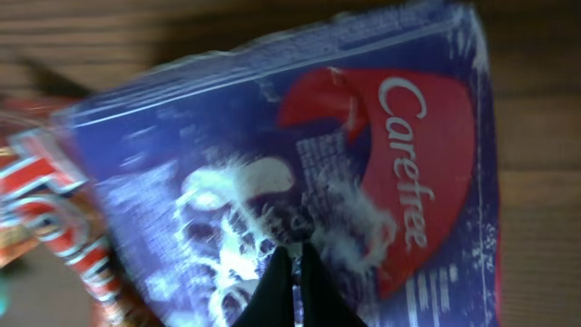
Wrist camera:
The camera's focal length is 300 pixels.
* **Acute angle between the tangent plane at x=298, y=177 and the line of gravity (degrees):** 76 degrees
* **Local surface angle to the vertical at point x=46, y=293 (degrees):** 90 degrees
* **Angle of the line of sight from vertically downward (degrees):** 24 degrees
